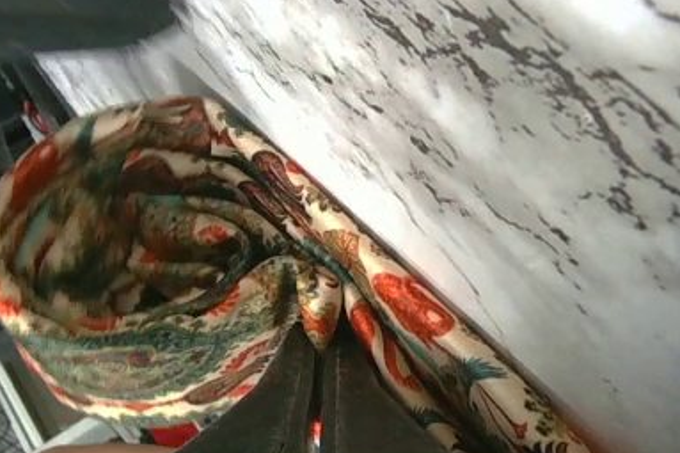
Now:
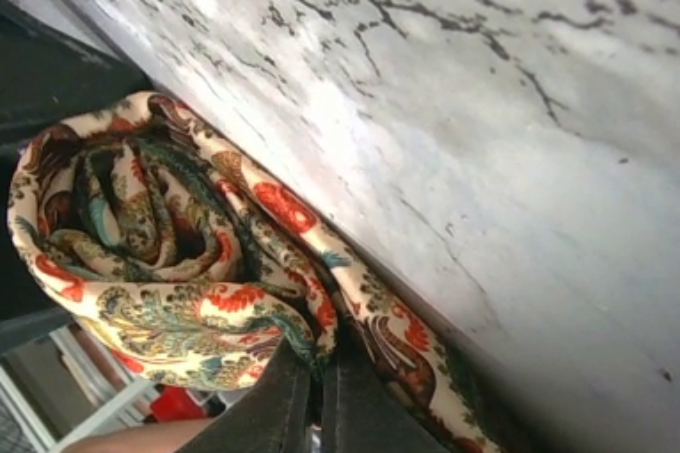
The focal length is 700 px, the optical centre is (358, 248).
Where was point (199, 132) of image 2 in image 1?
[368, 252]
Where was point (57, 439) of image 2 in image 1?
[44, 439]
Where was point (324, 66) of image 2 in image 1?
out of view
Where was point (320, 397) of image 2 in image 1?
on the gripper
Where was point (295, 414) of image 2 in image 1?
on the gripper
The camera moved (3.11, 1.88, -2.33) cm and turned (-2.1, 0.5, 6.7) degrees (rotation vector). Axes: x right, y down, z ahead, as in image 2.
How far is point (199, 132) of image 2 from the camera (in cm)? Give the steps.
Same point in image 1: (368, 252)
Lens distortion: small
Without the rotation = (368, 252) rotated by (2.1, -0.5, -6.7) degrees = (361, 226)
Shift in x = 361 - 199 = 162 px
Pixels from centre = 361 - 358 = 3 px
Depth = (focal length * move right - pixels from centre * move ahead) / shift = (700 * 3.11 - 3 * (-2.33)) / 162 = (2177 - (-6.99)) / 162 = 2183.99 / 162 = 13.5 cm
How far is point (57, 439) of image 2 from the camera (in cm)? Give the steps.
Same point in image 1: (44, 439)
Lens distortion: small
Without the rotation = (44, 439) rotated by (2.1, -0.5, -6.7) degrees = (63, 448)
Shift in y = 448 - 439 = 9 px, too small to triangulate
Estimated depth ~ 218.6 cm
